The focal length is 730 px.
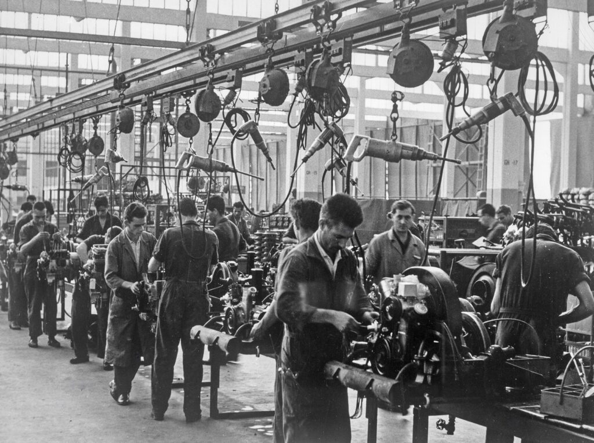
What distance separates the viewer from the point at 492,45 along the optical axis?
119 inches

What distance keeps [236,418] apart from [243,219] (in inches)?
249

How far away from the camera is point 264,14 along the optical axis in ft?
45.8

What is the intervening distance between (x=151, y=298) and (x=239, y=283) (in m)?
1.20

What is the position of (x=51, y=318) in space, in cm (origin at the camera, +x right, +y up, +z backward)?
(-296, -117, -882)

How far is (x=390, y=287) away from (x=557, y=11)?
46.7 feet

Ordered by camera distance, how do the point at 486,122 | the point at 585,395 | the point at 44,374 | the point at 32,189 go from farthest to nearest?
the point at 32,189
the point at 44,374
the point at 486,122
the point at 585,395

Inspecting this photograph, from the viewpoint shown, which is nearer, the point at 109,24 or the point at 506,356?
the point at 506,356

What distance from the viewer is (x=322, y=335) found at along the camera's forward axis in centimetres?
319

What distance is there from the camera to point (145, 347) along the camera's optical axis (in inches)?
242

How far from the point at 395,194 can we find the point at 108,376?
65.7 feet

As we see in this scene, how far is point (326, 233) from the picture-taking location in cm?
316

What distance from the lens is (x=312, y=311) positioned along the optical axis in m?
3.08

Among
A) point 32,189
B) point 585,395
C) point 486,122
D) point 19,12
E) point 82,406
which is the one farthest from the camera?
point 32,189

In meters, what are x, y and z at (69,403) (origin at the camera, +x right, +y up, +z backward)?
(-1.88, -1.50, -6.04)

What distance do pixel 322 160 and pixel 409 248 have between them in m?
13.4

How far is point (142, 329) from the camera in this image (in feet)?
20.1

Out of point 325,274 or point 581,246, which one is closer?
point 325,274

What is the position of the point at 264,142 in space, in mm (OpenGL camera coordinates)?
(-217, 525, -4844)

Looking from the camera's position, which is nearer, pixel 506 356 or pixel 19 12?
pixel 506 356

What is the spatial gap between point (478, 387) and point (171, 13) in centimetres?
1291

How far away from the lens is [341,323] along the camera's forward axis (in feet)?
9.86

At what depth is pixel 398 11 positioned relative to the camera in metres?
3.46
